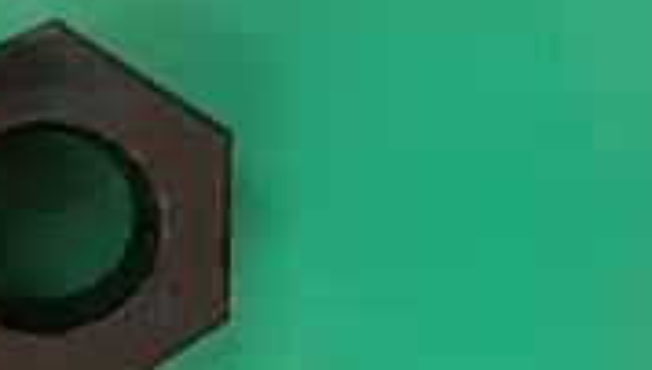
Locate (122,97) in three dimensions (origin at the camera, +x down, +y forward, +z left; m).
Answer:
(-0.021, 0.195, 0.049)

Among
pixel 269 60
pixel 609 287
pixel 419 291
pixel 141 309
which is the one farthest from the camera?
pixel 609 287

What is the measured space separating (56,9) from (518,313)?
7.65 inches

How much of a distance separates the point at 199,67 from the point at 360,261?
0.280ft

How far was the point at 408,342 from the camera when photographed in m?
0.285

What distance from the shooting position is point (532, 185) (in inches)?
11.84

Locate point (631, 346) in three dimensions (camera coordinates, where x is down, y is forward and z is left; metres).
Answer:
(0.068, 0.322, -0.128)

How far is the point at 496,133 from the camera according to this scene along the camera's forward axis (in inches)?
11.55

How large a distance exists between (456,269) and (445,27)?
8.8 centimetres

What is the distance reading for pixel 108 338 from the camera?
19.4 centimetres

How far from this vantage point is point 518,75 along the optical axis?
0.296 metres

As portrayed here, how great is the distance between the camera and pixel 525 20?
295mm

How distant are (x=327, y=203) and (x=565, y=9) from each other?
4.84 inches

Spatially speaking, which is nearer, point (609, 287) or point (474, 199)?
point (474, 199)

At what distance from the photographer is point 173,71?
0.818 feet

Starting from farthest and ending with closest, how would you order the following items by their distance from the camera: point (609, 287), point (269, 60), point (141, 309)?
point (609, 287) > point (269, 60) > point (141, 309)

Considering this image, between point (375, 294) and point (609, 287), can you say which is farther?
point (609, 287)

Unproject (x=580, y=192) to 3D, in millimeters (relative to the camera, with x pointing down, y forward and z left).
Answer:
(3, 309, -102)

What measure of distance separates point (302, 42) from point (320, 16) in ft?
0.036

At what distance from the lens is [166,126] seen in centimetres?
19.7

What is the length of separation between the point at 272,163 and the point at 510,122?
95mm

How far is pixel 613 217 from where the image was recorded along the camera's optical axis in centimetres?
31.6

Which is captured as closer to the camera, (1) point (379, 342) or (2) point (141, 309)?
(2) point (141, 309)
